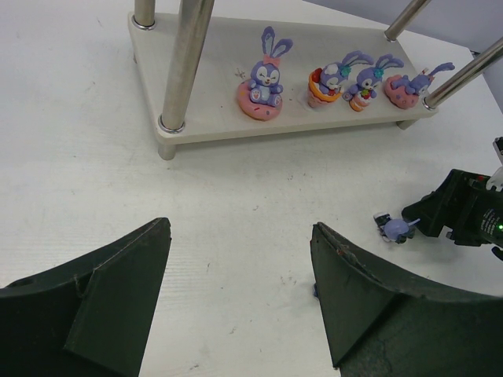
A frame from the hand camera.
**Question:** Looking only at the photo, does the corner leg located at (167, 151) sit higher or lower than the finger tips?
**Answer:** Higher

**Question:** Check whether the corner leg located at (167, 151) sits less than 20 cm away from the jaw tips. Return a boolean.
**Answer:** False

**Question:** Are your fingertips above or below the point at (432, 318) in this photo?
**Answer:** Above

